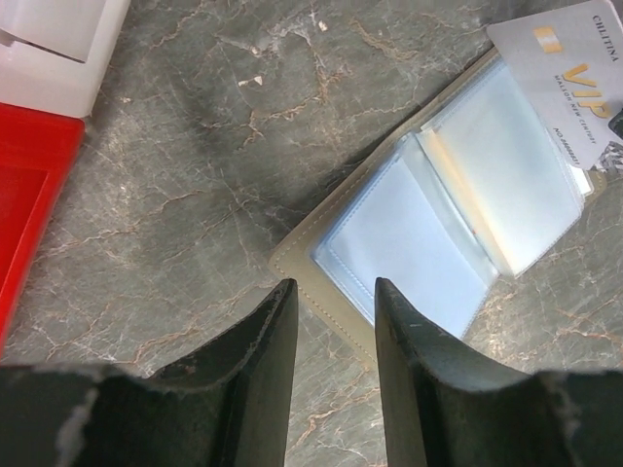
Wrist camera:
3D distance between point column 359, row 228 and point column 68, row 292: 5 inches
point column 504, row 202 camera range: 7 inches
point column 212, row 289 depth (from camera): 7 inches
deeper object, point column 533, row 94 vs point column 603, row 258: Point column 603, row 258
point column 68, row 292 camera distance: 7 inches
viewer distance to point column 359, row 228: 7 inches
